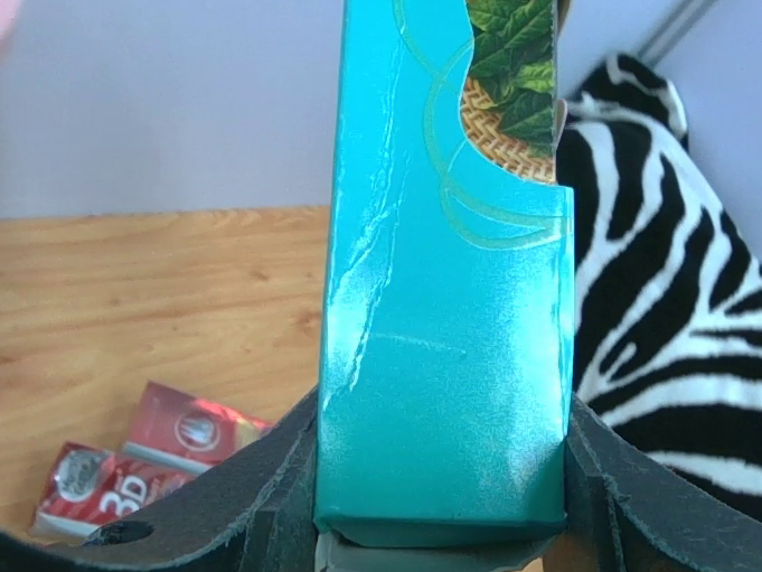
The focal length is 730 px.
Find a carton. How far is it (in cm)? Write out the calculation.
Pixel: (445, 366)
Endpoints: (330, 233), (571, 243)
Apparent span = sqrt((571 - 330)^2 + (243 - 233)^2) = 241 px
Real span ≈ 3.9 cm
Depth = focal length * real span / apparent span = 730 * 3.9 / 241 = 11.8 cm
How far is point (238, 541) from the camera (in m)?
0.073
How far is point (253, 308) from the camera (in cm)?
71.8
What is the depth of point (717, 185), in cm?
86.7
